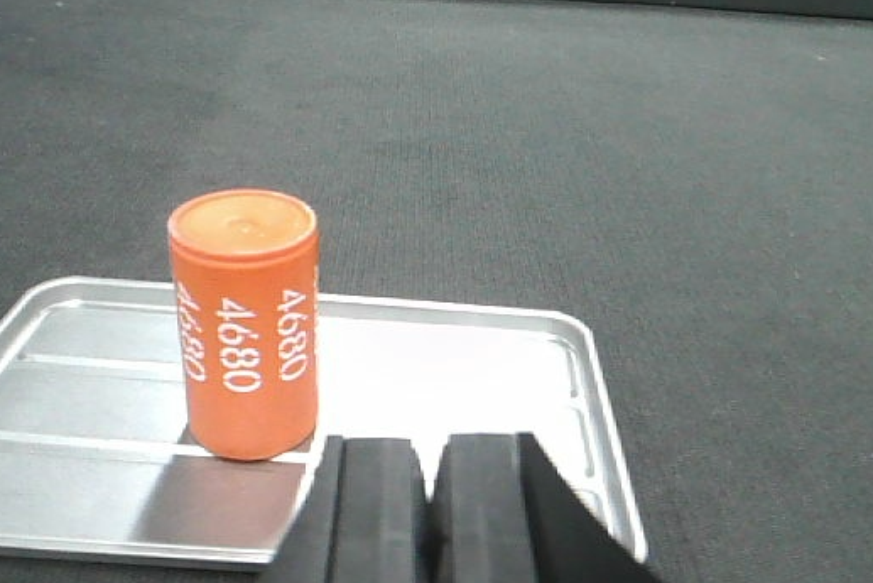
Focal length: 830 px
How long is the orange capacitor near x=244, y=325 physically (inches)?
Roughly 3.5 in at its longest.
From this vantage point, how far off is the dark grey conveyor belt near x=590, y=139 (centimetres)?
It's 57.1 cm away.
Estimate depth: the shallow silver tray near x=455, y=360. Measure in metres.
It's roughly 0.340 m from the lens.
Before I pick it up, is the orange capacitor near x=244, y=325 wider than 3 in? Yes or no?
no
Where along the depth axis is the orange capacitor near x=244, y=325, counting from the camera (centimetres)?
The camera is 25.6 cm from the orange capacitor near x=244, y=325.
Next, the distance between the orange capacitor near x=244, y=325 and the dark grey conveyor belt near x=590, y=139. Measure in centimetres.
Looks like 37.2 cm.
